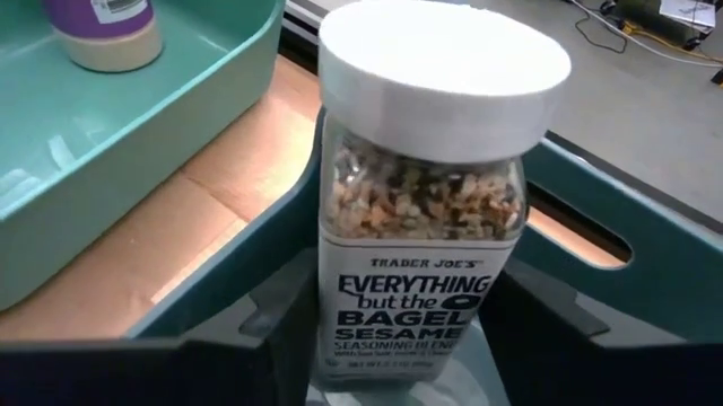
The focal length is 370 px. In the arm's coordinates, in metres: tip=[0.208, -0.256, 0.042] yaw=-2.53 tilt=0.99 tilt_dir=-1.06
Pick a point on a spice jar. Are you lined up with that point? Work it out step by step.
Spice jar: pixel (443, 74)
Going straight down, the gripper lands at: (394, 265)
Gap right in the image ~ -0.009 m, after correcting for the viewing angle (in raw pixels, the point is right of the landing spot)
Gap up in the image ~ -0.002 m
Image right, in the arm's axes = (cos(yaw), sin(yaw)) = (cos(-2.53), sin(-2.53)) = (-0.819, -0.574)
Image up, in the arm's axes = (-sin(yaw), cos(yaw)) = (0.574, -0.819)
Move = gap right * image right + gap up * image up = -0.009 * (-0.819, -0.574) + (-0.002) * (0.574, -0.819) = (0.006, 0.007) m
Target = tip + move = (0.208, -0.256) + (0.006, 0.007) = (0.214, -0.249) m
Distance to move = sqrt(0.006**2 + 0.007**2) = 0.009 m
Lined up (within 0.02 m)? 0.009 < 0.02, so yes
